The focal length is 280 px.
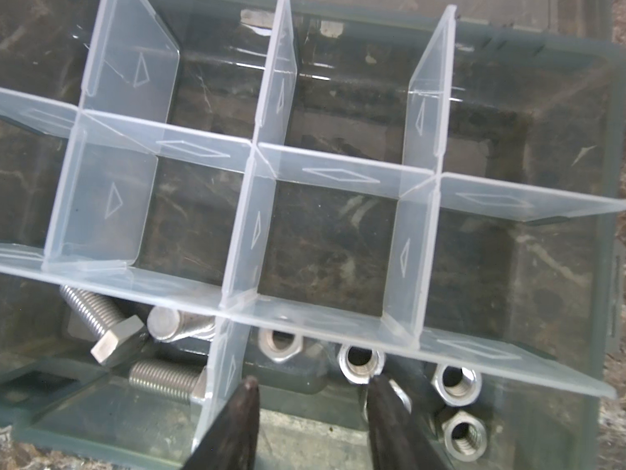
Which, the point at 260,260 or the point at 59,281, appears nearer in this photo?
the point at 59,281

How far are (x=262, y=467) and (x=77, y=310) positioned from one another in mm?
128

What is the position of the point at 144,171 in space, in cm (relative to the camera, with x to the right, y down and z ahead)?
(-9.5, -3.3, 15.7)

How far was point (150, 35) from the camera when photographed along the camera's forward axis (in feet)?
0.473

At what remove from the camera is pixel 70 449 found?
0.378 ft

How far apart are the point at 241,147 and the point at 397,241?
0.089 m

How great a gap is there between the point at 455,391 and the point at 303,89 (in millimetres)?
178

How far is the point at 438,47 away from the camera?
0.117m

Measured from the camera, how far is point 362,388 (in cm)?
15.6

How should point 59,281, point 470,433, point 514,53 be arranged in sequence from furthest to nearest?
point 470,433, point 514,53, point 59,281

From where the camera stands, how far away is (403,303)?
0.405ft

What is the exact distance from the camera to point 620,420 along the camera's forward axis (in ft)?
0.500

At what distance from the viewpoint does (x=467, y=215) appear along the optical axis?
6.32 inches

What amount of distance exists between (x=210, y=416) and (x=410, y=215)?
0.378 ft

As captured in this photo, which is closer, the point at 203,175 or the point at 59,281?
the point at 59,281

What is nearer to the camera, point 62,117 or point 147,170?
point 62,117

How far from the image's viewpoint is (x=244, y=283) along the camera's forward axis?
0.411 ft

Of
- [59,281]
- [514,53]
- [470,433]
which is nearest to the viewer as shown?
[59,281]

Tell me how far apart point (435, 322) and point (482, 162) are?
0.297 ft

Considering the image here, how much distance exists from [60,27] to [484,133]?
27.2cm

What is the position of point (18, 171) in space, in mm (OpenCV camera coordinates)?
(-183, -37, 174)

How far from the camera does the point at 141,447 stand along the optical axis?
11.9cm

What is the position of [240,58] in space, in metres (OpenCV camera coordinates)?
(-0.043, -0.099, 0.167)
